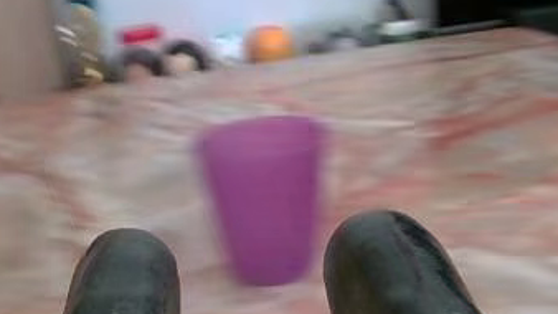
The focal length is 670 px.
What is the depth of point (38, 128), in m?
0.80
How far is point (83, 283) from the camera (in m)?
0.09
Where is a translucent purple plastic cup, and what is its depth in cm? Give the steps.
Location: (264, 197)
Edge pixels: (210, 201), (319, 201)
Size in pixels = 319 - 210 = 109 px
True size ~ 6.0 cm
Depth = focal length * true size / size in pixels = 670 * 6.0 / 109 = 36.9 cm
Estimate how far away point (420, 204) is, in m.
0.45
